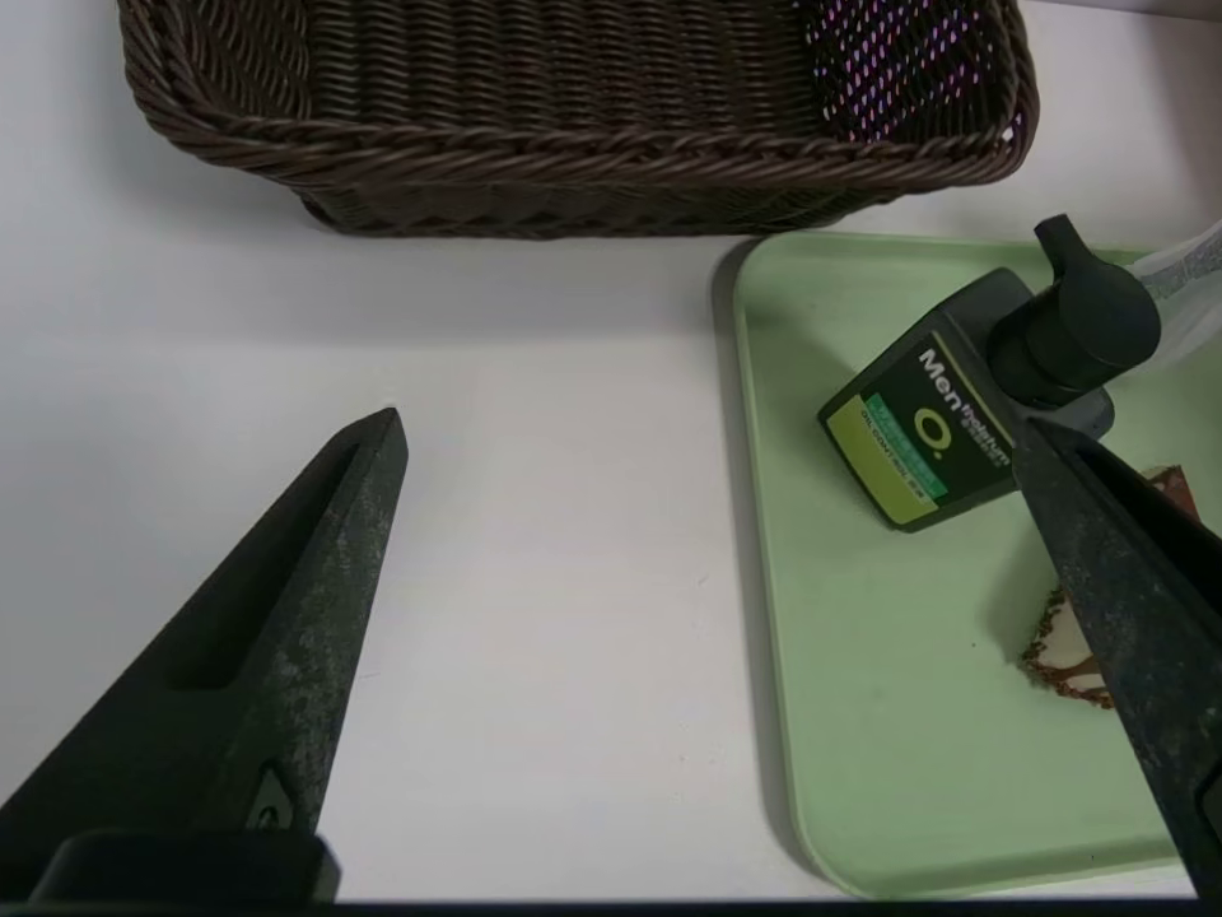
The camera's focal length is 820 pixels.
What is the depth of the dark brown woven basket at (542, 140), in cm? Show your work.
Real size ≈ 28.6 cm
Edge pixels: (147, 120), (1038, 120)
Size in pixels = 1038 - 147 = 891 px
Depth = focal length * real size / size in pixels = 820 * 28.6 / 891 = 26.3 cm
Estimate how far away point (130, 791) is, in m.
0.06
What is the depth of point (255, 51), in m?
0.29
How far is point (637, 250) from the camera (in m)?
0.36
